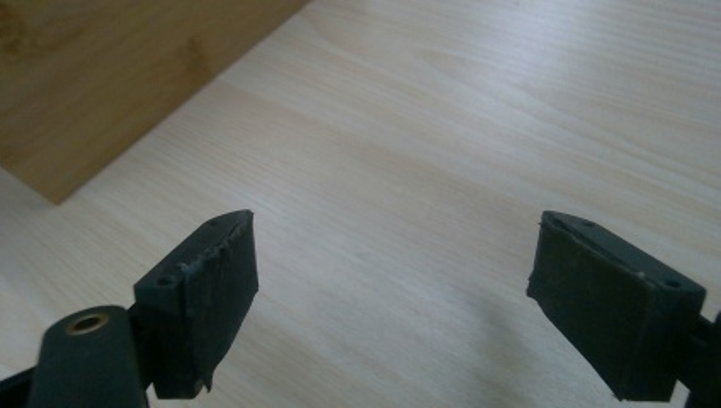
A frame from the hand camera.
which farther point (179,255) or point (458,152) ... point (458,152)
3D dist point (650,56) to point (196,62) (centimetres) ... 22
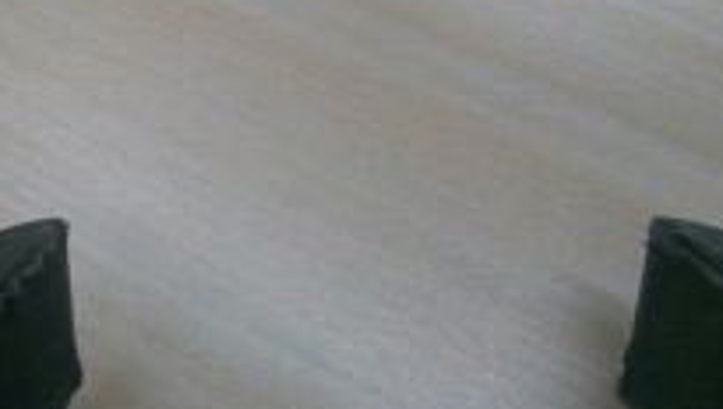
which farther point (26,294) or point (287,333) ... point (287,333)
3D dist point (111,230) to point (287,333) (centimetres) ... 3
